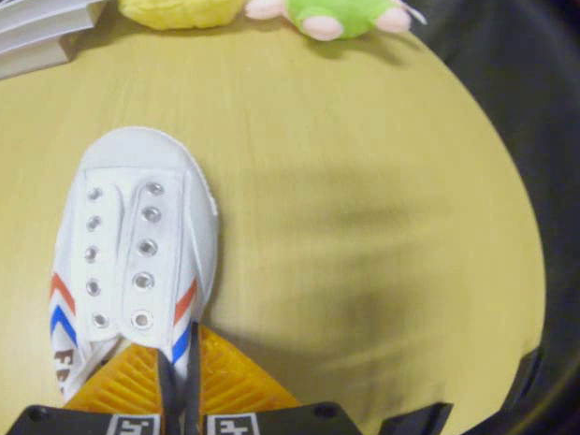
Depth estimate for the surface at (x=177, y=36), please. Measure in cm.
It's 30.1 centimetres away.
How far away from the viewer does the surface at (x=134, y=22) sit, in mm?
Somewhere near 310 millimetres.
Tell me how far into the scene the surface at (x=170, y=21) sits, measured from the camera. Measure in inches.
Roughly 11.0 inches from the viewpoint.
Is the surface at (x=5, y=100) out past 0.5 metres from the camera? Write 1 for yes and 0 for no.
0
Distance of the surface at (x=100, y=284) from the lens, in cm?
12.0 centimetres, roughly.
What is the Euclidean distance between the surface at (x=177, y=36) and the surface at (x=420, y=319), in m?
Around 0.420 metres, point to point.
